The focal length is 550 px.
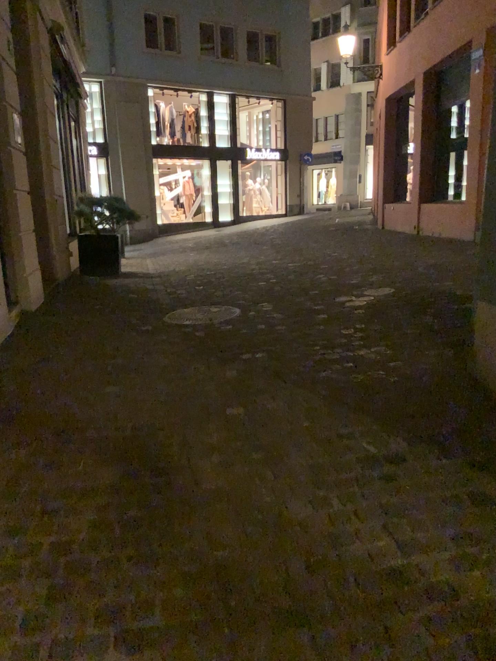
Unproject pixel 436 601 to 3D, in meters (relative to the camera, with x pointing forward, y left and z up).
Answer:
(1.67, -0.58, -0.85)

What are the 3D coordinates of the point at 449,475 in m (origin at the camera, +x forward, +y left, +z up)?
(2.27, -0.84, -0.63)

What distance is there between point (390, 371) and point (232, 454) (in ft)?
4.00

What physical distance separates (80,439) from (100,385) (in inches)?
26.9

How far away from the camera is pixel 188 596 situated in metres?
1.70

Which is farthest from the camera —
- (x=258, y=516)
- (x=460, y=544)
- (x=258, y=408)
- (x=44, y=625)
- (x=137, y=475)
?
(x=258, y=408)

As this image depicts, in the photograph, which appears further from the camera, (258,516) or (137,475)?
(137,475)

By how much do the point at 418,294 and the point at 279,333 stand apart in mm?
1488

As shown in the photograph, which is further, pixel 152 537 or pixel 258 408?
pixel 258 408

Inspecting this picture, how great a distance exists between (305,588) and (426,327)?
102 inches

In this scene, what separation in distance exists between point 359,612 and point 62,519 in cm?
110

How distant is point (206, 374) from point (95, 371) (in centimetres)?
71

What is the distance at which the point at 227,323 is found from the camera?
14.8 feet

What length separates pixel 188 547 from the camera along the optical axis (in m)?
1.91

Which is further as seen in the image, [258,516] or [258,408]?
[258,408]

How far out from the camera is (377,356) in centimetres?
349

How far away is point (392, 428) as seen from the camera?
2.63 m

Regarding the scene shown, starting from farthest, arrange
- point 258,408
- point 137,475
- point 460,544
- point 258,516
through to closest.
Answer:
point 258,408, point 137,475, point 258,516, point 460,544

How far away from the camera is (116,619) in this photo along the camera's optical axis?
5.25 feet

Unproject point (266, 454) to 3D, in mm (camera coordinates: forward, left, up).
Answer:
(2480, -86, -592)

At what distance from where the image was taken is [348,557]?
1854 millimetres

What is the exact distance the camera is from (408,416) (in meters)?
2.74

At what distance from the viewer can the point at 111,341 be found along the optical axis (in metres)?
4.11
